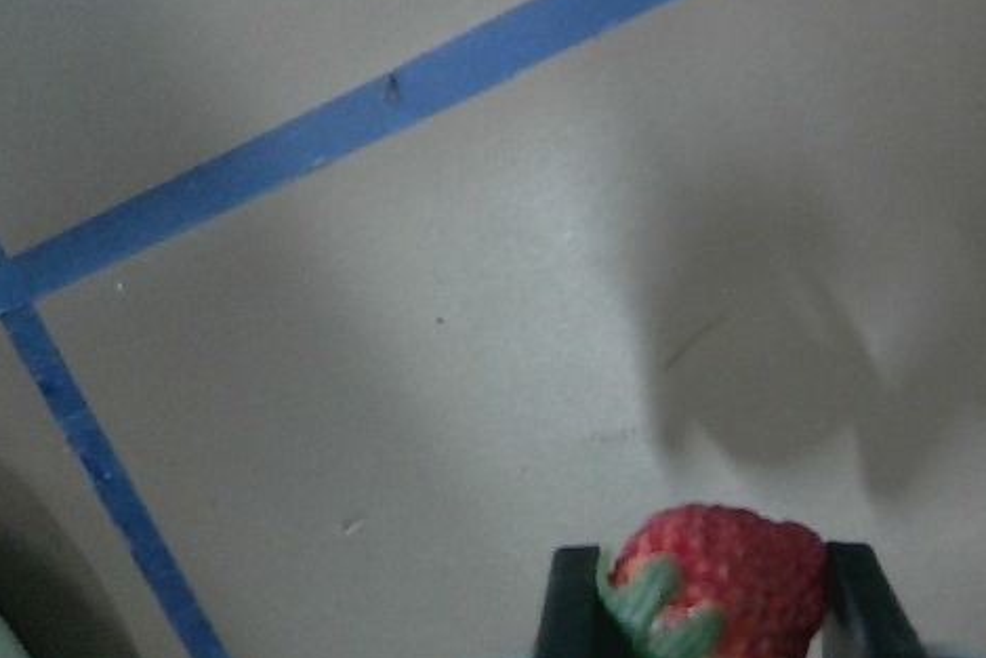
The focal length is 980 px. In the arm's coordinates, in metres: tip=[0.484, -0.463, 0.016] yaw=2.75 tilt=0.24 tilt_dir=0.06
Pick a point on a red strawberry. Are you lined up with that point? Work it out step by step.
Red strawberry: at (715, 587)
Where the gripper would land: (712, 604)
Gap right in the image ≈ 0.005 m
Gap up in the image ≈ 0.019 m
Image right, in the arm's axes = (cos(yaw), sin(yaw)) = (cos(2.75), sin(2.75)) = (-0.924, 0.382)
Image up, in the arm's axes = (-sin(yaw), cos(yaw)) = (-0.382, -0.924)
Move = gap right * image right + gap up * image up = 0.005 * (-0.924, 0.382) + 0.019 * (-0.382, -0.924) = (-0.012, -0.016) m
New position = tip + move = (0.484, -0.463) + (-0.012, -0.016) = (0.472, -0.479) m
Distance to move = sqrt((-0.012)^2 + (-0.016)^2) = 0.02000 m
Lined up (within 0.02 m)? 0.02000 >= 0.02, so no
